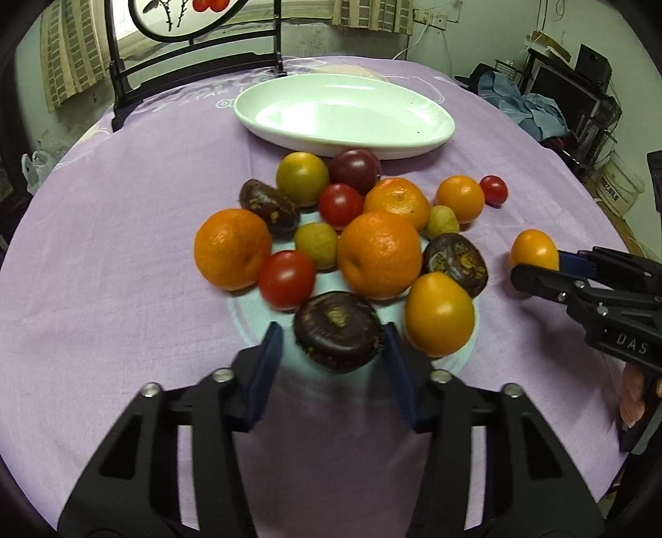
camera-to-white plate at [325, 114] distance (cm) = 26.8
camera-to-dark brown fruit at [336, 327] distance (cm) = 10.8
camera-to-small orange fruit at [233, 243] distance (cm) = 11.5
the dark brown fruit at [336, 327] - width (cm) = 3.8
